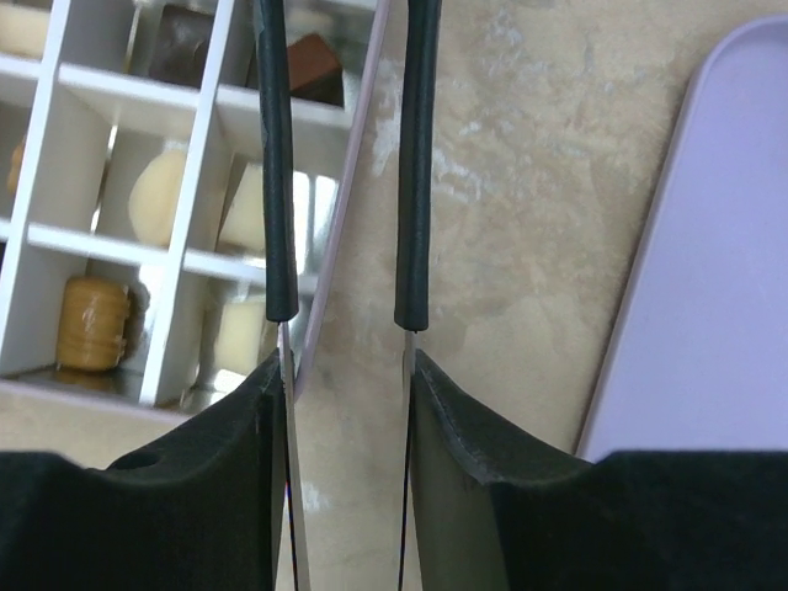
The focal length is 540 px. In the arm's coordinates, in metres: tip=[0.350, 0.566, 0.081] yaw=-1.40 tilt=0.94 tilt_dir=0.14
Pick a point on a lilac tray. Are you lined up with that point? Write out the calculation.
Lilac tray: at (734, 369)
Spot straight below the gripper: (344, 349)
Error right in the picture ≈ 0.156 m
Error up in the picture ≈ -0.008 m
Picture right, in the arm's axes = (cos(yaw), sin(yaw)) = (cos(-1.40), sin(-1.40)) = (0.170, -0.985)
Picture up, in the arm's axes = (-sin(yaw), cos(yaw)) = (0.985, 0.170)
Move = error right * picture right + error up * picture up = 0.156 * (0.170, -0.985) + (-0.008) * (0.985, 0.170) = (0.019, -0.155) m
Goal = tip + move = (0.350, 0.566) + (0.019, -0.155) = (0.369, 0.411) m
Distance to move = sqrt(0.019^2 + (-0.155)^2) = 0.156 m
Lined up (within 0.02 m)? 0.156 >= 0.02, so no
